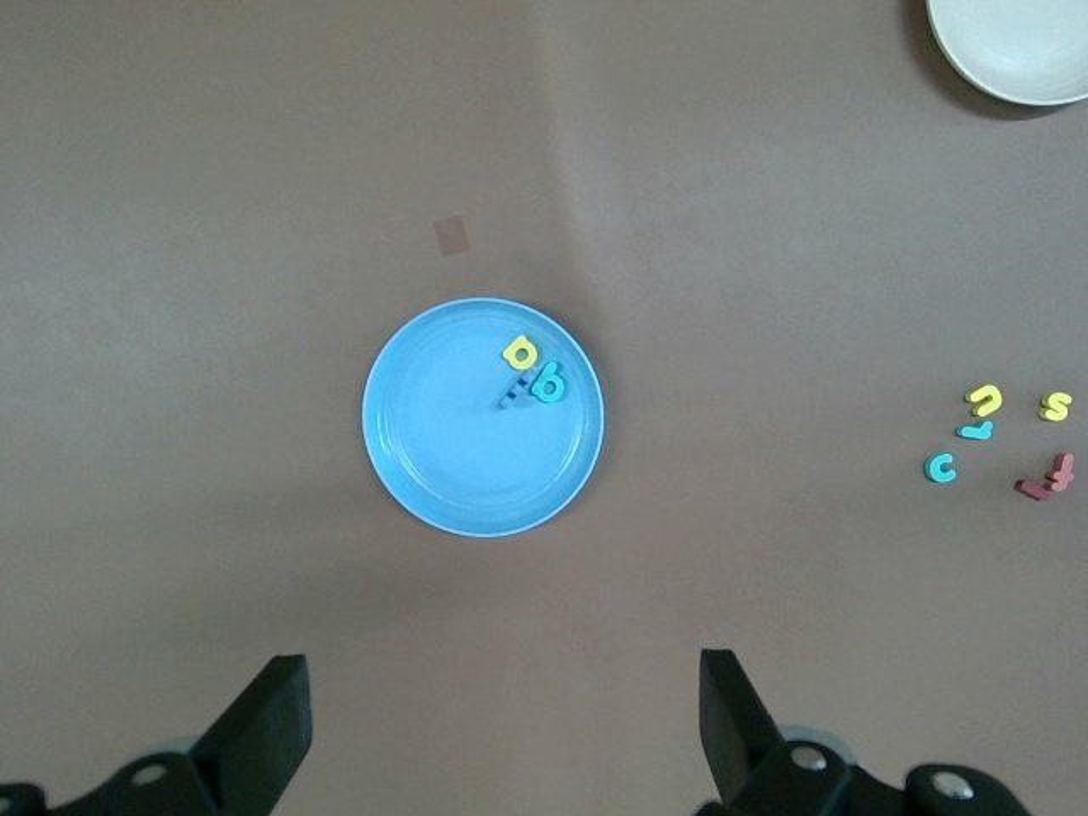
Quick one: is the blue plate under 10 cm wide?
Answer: no
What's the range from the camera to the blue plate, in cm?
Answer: The depth is 56.4 cm.
